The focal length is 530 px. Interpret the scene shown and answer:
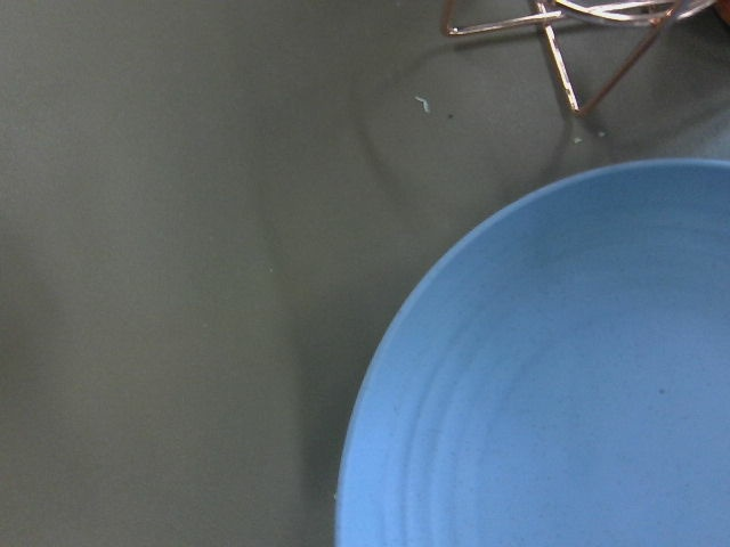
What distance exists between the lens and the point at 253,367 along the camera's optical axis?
189mm

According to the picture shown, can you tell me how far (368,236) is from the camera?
200mm

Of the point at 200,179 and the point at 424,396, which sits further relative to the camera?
the point at 200,179

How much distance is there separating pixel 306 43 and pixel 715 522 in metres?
0.231

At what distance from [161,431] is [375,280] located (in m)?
0.092

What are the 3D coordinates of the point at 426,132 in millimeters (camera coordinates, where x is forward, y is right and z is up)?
(209, 24, 57)

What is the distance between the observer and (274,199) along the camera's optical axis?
0.661 feet

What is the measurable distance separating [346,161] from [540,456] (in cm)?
12.8

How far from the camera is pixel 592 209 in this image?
185 mm

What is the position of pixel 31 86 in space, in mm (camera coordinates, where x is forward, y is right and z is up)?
(208, -132, 75)

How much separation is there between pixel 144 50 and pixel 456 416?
18.6cm

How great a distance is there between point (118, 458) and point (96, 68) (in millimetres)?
150

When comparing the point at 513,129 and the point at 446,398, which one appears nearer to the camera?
the point at 446,398

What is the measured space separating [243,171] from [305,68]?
50 mm

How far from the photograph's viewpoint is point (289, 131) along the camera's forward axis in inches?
8.17

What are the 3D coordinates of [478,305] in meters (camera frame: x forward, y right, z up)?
(0.183, 0.039, -0.010)

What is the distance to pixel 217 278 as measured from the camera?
0.195 m

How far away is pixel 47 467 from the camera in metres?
0.180

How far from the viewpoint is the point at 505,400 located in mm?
185

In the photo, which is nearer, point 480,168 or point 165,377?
point 165,377

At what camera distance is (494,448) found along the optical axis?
0.182 m
